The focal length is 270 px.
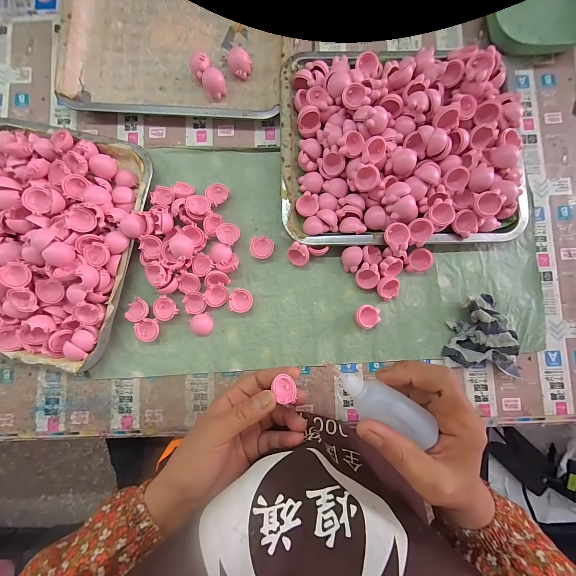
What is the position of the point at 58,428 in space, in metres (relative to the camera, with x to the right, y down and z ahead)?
(-0.295, 0.181, 0.341)

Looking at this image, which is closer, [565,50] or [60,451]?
[565,50]

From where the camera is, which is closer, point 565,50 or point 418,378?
point 418,378

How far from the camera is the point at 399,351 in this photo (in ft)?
1.123

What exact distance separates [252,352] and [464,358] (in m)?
0.264

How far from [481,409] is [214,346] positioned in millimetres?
352

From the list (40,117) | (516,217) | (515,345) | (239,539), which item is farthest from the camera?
(40,117)

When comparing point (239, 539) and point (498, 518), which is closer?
point (239, 539)

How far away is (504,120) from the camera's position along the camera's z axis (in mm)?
332

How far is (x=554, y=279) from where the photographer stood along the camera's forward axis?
0.348m

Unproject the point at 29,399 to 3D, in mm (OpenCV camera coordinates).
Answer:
(-334, 144, 342)

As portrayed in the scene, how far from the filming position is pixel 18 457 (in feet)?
3.540

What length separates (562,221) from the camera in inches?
13.97

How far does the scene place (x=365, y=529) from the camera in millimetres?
195

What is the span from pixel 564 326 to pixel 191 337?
1.591 ft

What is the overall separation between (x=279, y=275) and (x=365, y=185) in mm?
153

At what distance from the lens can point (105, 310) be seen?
0.331 m

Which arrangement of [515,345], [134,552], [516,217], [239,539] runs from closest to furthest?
[239,539] < [134,552] < [515,345] < [516,217]

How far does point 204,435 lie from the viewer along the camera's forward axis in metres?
0.238

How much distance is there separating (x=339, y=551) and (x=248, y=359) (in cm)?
20.2

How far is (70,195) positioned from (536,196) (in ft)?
1.967

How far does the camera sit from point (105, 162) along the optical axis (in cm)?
34.3

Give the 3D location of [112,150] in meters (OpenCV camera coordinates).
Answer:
(-0.234, -0.184, 0.354)
